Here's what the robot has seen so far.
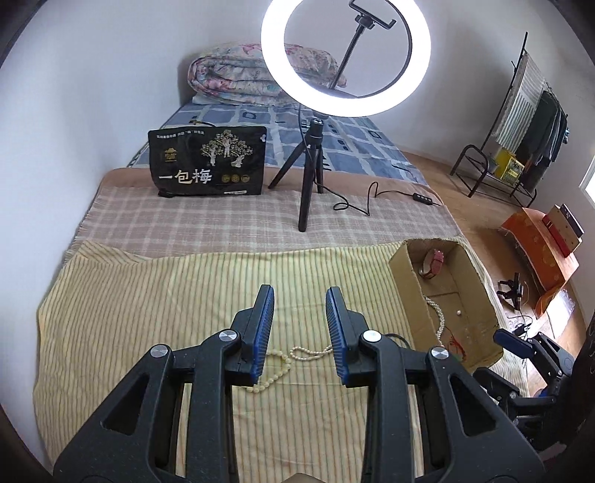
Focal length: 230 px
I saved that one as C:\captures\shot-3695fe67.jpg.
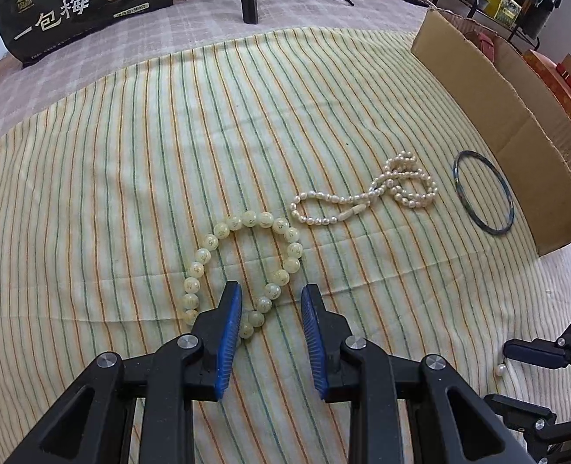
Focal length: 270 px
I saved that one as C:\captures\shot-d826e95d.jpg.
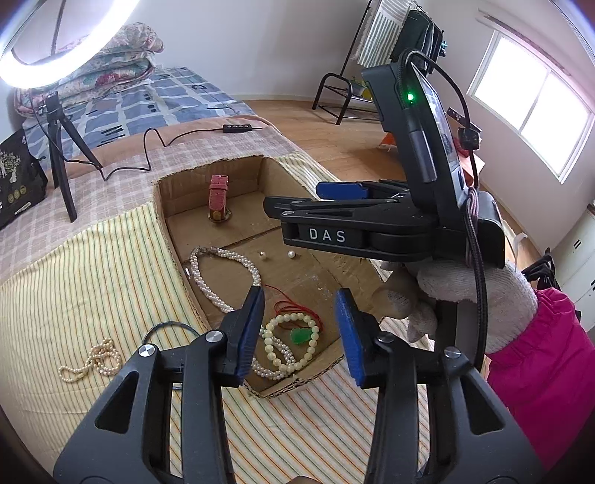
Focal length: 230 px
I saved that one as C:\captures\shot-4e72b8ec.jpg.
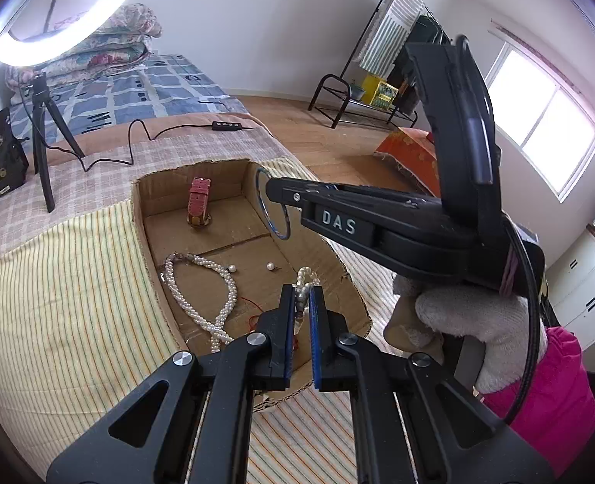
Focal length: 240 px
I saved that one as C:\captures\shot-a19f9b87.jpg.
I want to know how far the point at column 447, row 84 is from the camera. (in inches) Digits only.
2.4
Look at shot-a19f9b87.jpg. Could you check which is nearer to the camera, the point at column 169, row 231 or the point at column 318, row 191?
point at column 318, row 191
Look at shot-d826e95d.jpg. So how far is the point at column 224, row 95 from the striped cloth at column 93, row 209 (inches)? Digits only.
4.4
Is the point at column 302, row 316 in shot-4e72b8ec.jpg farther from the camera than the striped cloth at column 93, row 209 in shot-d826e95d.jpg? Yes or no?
yes
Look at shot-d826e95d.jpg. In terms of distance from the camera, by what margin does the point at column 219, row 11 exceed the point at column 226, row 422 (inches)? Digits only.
4.9
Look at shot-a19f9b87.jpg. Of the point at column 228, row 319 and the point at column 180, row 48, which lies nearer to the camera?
point at column 228, row 319
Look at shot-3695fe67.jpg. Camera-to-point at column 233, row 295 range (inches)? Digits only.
12.3
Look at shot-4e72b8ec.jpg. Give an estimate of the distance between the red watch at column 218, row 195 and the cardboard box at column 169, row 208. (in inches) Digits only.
3.1
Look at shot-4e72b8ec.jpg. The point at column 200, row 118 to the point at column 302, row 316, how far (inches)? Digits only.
22.2
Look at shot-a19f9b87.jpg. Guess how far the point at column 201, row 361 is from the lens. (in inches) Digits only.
2.8
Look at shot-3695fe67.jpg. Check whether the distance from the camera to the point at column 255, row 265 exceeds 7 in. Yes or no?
yes
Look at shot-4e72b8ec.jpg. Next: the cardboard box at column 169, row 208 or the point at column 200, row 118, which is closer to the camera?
cardboard box at column 169, row 208
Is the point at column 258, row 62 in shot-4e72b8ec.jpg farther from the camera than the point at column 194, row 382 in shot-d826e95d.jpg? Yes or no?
yes
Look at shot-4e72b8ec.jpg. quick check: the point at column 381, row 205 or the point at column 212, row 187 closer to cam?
point at column 381, row 205
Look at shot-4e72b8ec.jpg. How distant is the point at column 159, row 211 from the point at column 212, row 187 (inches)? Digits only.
2.7
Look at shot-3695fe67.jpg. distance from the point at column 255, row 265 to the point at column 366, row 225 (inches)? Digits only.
9.9
